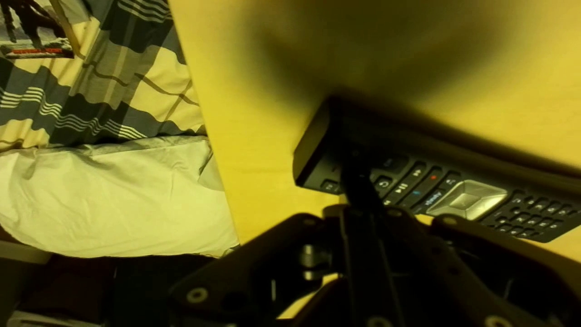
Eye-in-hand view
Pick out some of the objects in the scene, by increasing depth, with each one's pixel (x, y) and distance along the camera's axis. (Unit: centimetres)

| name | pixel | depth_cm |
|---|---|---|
| black remote control | [427, 167] | 16.7 |
| magazine | [29, 28] | 51.3 |
| plaid blanket | [130, 79] | 61.1 |
| white pillow | [159, 195] | 76.6 |

